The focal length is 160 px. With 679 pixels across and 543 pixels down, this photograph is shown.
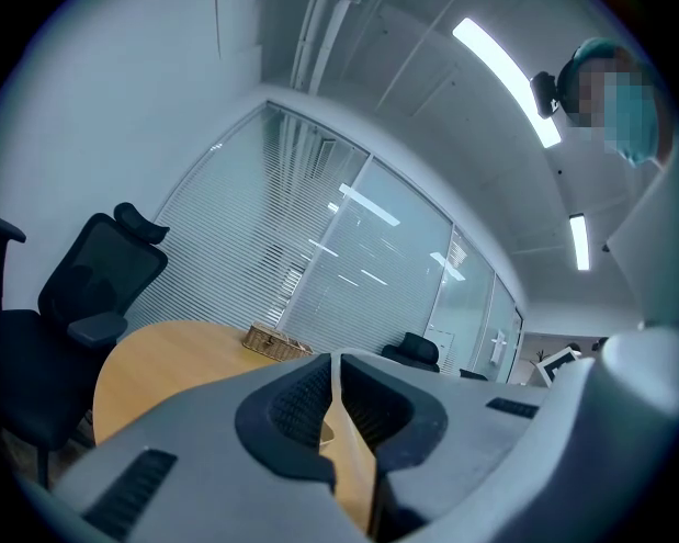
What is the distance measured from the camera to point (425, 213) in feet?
4.892

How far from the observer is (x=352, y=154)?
129.8 centimetres

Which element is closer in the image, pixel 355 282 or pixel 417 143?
pixel 355 282

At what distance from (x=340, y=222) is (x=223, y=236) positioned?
0.798 meters

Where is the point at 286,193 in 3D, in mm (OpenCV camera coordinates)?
(-366, -547, 1070)

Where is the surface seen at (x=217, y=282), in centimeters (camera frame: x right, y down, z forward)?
(-73.7, 6.5, 86.9)

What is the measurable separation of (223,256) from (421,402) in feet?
3.732

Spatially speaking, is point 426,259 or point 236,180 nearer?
point 236,180

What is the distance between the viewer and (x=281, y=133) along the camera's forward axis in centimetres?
110.6

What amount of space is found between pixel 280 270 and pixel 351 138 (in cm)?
131.9

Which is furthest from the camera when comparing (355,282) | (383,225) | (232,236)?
(383,225)

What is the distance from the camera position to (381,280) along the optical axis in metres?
1.235

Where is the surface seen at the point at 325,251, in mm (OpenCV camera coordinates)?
(-97, -134, 1113)

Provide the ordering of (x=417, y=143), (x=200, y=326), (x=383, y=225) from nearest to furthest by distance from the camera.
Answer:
1. (x=200, y=326)
2. (x=383, y=225)
3. (x=417, y=143)

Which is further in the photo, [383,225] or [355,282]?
[383,225]

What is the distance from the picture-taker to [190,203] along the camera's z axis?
33.26 inches

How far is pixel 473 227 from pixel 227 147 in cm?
275.0

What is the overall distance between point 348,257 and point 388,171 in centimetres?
96.3

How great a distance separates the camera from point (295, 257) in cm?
104.3

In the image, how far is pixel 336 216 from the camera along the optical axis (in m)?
1.163

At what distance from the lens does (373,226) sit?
1.265 m

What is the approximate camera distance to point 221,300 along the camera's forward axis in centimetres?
86.4

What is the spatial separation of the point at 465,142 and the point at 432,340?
2457mm
